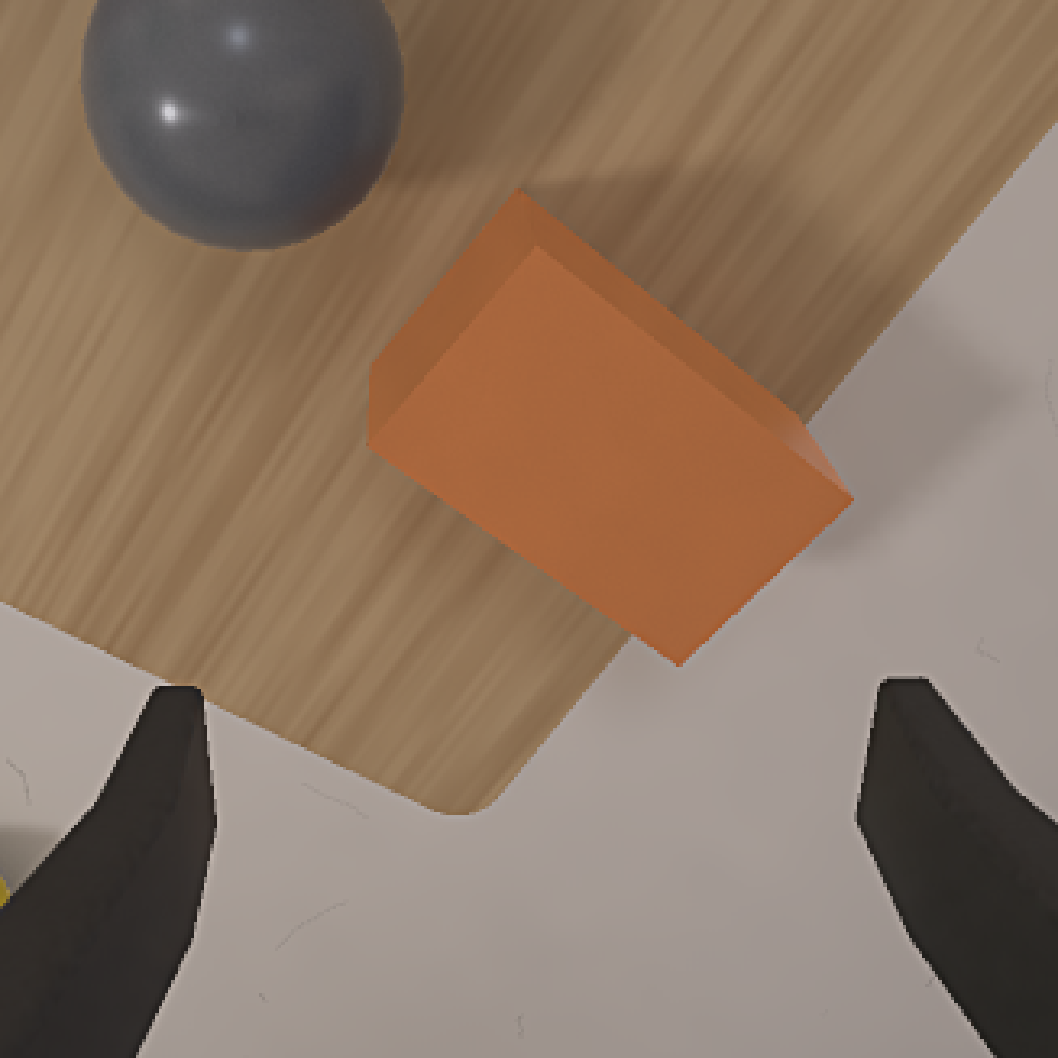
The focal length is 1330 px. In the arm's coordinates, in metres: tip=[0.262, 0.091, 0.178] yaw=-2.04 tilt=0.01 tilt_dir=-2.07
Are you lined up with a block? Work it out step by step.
Block: at (596, 435)
Spot straight below the gripper: (459, 242)
Gap right in the image ≈ 0.024 m
Gap up in the image ≈ -0.026 m
Image right, in the arm's axes = (cos(yaw), sin(yaw)) = (cos(-2.04), sin(-2.04)) = (-0.452, -0.892)
Image up, in the arm's axes = (-sin(yaw), cos(yaw)) = (0.892, -0.452)
Move = gap right · image right + gap up · image up = 0.024 · (-0.452, -0.892) + (-0.026) · (0.892, -0.452) = (-0.034, -0.010) m
Goal = tip + move = (0.262, 0.091) + (-0.034, -0.010) = (0.228, 0.081) m
Distance to move = √((-0.034)² + (-0.010)²) = 0.035 m
Lined up (within 0.02 m)? 0.035 ≥ 0.02, so no
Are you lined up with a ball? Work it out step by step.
Ball: at (244, 82)
Spot straight below the gripper: (459, 242)
Gap right in the image ≈ -0.036 m
Gap up in the image ≈ 0.041 m
Image right, in the arm's axes = (cos(yaw), sin(yaw)) = (cos(-2.04), sin(-2.04)) = (-0.452, -0.892)
Image up, in the arm's axes = (-sin(yaw), cos(yaw)) = (0.892, -0.452)
Move = gap right · image right + gap up · image up = -0.036 · (-0.452, -0.892) + 0.041 · (0.892, -0.452) = (0.053, 0.014) m
Goal = tip + move = (0.262, 0.091) + (0.053, 0.014) = (0.315, 0.105) m
Distance to move = √(0.053² + 0.014²) = 0.055 m
Lined up (within 0.02 m)? 0.055 ≥ 0.02, so no
